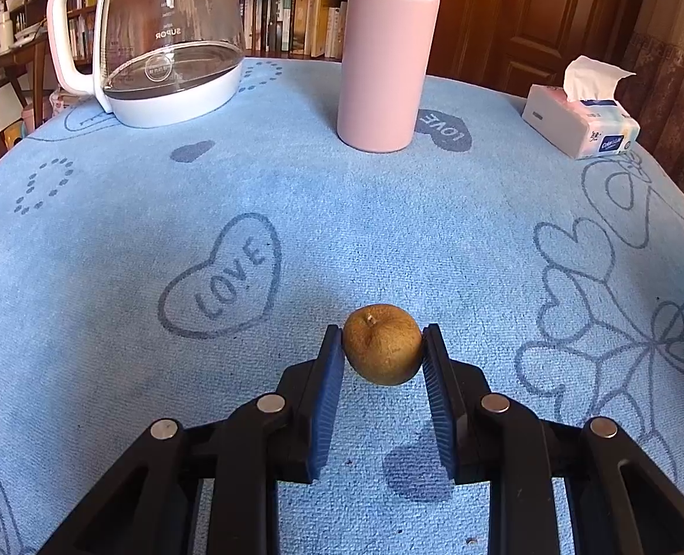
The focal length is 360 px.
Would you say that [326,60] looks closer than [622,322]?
No

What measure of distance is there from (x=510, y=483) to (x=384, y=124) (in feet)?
0.810

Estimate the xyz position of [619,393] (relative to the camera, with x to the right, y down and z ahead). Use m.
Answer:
(0.141, 0.065, 0.139)

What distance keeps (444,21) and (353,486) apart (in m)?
1.247

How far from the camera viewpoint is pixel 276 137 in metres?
0.263

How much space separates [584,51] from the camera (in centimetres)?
80.4

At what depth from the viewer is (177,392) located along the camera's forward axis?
0.441 ft

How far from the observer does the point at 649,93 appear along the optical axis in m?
0.569

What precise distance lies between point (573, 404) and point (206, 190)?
23.8cm

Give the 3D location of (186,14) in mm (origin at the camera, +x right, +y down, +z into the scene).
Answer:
(-142, -217, 226)

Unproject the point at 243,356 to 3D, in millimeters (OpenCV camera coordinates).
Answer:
(-43, 34, 149)

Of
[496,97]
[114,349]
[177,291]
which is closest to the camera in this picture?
[114,349]

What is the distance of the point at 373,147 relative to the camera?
0.856ft

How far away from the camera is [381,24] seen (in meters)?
0.189

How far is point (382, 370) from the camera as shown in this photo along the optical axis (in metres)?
0.110

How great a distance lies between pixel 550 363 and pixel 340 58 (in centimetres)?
106.7

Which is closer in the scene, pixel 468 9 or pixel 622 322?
pixel 622 322

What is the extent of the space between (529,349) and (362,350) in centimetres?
9.8

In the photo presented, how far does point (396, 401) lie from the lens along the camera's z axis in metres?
0.142

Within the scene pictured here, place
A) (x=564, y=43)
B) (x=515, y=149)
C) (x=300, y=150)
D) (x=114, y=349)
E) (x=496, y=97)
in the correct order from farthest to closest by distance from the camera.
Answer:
(x=564, y=43) > (x=496, y=97) > (x=515, y=149) > (x=300, y=150) > (x=114, y=349)

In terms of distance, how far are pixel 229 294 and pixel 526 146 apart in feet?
0.956

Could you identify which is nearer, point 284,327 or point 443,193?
point 284,327

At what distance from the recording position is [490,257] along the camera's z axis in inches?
7.73
